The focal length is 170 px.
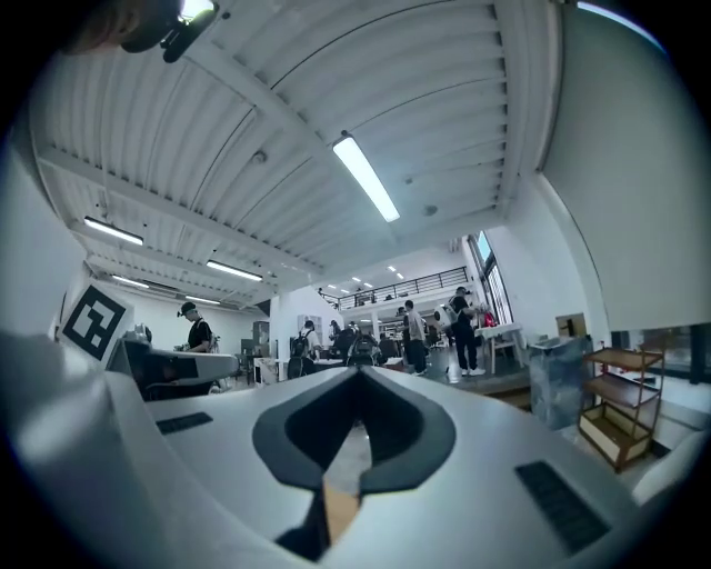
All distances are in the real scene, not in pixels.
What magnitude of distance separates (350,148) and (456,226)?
221.1cm

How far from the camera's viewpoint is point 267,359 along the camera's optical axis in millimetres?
3633

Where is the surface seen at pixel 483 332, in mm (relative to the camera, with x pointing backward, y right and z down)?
(-2203, 1921, 751)

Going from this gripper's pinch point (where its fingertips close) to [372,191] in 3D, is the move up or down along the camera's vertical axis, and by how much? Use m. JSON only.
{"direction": "up", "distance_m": 0.972}

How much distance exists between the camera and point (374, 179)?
54.68 inches

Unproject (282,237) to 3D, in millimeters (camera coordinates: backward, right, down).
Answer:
(-2561, -1268, -777)

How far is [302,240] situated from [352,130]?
6.241ft

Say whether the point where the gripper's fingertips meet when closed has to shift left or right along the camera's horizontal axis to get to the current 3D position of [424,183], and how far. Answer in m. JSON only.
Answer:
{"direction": "right", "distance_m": 0.820}

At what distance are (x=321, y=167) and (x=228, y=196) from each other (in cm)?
121.0

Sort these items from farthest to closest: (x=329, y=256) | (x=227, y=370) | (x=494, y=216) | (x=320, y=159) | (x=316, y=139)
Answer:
(x=329, y=256)
(x=494, y=216)
(x=320, y=159)
(x=316, y=139)
(x=227, y=370)

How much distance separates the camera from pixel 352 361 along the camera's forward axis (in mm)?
1781

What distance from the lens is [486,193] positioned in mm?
1943

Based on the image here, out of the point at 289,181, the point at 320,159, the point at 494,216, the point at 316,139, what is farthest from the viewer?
the point at 494,216

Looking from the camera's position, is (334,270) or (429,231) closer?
(429,231)

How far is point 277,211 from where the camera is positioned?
2016 millimetres

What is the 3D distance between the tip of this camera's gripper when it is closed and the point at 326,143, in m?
1.834

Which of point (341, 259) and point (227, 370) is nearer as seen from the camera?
point (227, 370)

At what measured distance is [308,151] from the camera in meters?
1.240

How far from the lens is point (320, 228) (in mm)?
2492

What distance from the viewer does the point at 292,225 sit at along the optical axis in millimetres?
2330

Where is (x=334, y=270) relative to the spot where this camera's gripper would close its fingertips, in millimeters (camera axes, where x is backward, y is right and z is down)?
(-3562, -544, -360)

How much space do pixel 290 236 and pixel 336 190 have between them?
1.161 m

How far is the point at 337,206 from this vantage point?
2101mm

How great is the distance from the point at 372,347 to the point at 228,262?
335.5cm

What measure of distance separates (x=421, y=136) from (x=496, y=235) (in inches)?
100.55

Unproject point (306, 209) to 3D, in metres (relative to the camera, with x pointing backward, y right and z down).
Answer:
(-2.079, -0.720, -1.005)

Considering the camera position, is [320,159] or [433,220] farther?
[433,220]
